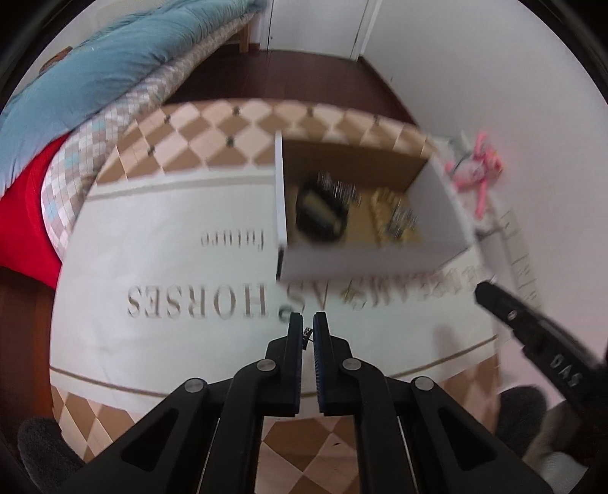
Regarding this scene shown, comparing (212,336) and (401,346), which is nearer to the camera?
(212,336)

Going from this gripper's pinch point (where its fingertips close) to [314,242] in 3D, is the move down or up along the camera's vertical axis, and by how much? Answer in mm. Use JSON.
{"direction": "up", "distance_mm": 50}

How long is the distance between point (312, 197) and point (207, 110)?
9.97 inches

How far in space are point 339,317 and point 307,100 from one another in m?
1.325

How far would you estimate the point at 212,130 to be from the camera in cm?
28.6

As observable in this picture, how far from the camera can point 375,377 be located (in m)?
0.066

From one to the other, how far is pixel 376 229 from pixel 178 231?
0.710 feet

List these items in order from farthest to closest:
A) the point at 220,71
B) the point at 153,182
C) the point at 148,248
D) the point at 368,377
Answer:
the point at 220,71
the point at 153,182
the point at 148,248
the point at 368,377

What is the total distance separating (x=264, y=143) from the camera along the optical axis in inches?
11.30

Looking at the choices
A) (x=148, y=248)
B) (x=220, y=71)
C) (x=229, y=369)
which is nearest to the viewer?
(x=229, y=369)

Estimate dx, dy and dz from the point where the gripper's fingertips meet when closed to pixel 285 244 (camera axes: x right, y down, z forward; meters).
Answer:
(-0.013, -0.044, 0.022)

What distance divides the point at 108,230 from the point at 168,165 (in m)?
0.115

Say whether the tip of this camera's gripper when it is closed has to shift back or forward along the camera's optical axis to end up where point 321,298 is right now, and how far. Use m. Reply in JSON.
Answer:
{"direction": "forward", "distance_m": 0.085}

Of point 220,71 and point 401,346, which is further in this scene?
point 220,71

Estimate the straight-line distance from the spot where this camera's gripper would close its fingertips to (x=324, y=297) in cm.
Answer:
8.8

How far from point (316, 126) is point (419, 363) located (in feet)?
1.141

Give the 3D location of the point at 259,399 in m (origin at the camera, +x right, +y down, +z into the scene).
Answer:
(-0.014, 0.043, 0.061)

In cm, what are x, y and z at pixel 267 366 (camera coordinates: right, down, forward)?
(-1.3, 3.7, 7.2)

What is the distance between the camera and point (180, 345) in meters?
0.176

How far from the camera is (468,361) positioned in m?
0.210

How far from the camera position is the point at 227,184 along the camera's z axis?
0.824ft

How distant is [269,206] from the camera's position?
247 millimetres

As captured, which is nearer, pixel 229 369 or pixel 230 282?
pixel 229 369

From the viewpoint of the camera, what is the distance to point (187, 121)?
11.42 inches

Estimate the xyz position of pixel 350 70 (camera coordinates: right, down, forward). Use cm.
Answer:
(38.0, -158.9, 147.4)

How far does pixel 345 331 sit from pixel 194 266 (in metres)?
0.157

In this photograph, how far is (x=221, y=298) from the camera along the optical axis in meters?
0.200
